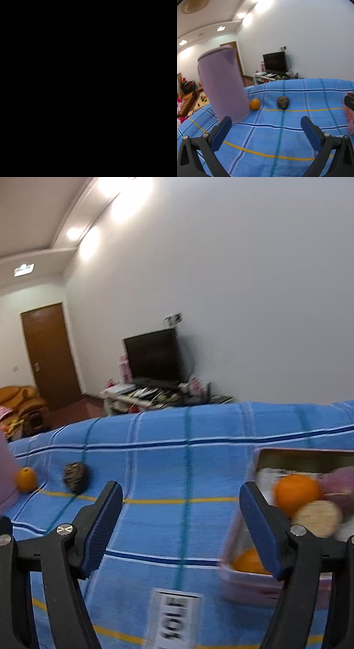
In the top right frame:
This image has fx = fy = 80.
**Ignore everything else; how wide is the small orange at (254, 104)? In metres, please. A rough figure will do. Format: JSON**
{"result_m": 0.04}

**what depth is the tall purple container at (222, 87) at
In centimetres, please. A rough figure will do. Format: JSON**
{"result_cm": 20}

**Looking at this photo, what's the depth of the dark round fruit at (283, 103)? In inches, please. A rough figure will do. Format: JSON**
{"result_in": 10}

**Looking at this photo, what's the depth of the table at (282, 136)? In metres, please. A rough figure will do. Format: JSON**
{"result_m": 0.17}

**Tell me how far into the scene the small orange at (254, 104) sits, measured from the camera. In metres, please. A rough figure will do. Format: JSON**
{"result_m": 0.28}

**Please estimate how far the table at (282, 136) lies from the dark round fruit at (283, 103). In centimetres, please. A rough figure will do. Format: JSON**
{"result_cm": 11}

